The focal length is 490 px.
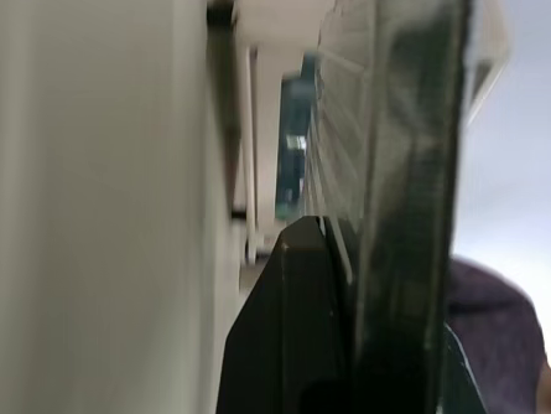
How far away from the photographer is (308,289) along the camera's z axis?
0.067m

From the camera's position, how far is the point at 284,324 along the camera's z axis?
0.207ft

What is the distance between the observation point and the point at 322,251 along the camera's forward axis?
0.073 metres

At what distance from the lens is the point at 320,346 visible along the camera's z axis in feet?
0.199

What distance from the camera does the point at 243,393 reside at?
0.197 ft

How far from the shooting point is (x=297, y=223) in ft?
0.291

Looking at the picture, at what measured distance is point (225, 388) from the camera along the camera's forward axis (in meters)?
0.061
